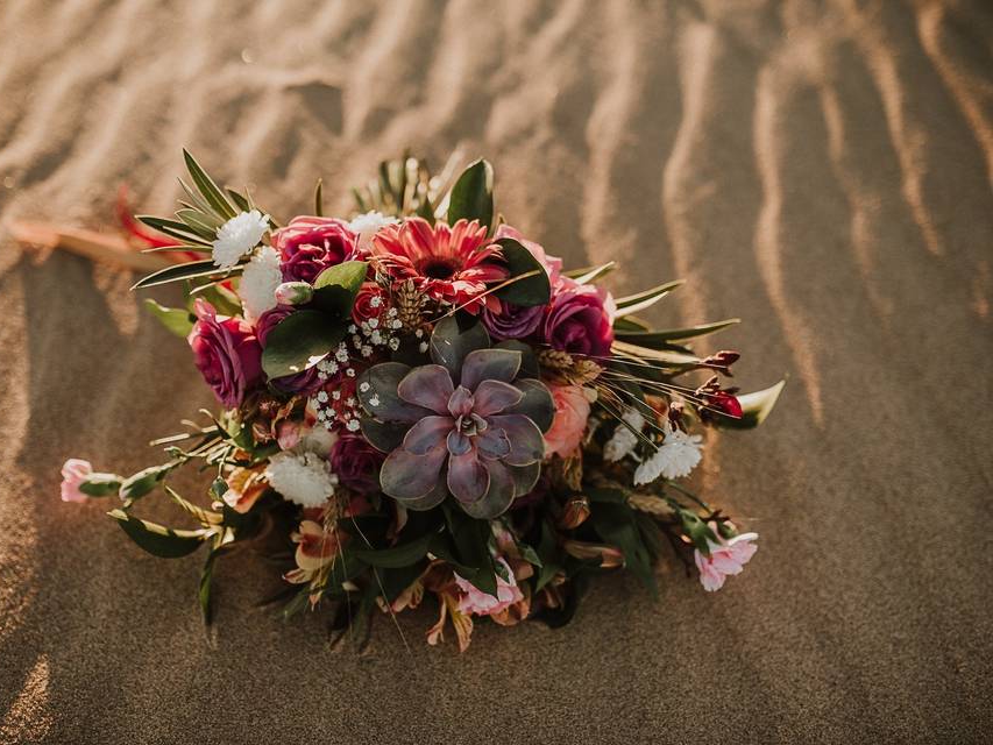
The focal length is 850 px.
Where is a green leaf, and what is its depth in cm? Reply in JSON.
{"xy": [676, 332], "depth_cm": 53.6}
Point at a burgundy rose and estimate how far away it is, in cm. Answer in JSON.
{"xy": [225, 354], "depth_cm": 45.3}
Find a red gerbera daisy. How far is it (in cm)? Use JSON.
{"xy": [441, 260], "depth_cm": 46.2}
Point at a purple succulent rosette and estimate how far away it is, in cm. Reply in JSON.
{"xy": [458, 424], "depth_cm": 42.8}
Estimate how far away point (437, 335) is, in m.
0.436
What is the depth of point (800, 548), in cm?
61.4
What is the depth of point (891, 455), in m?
0.660
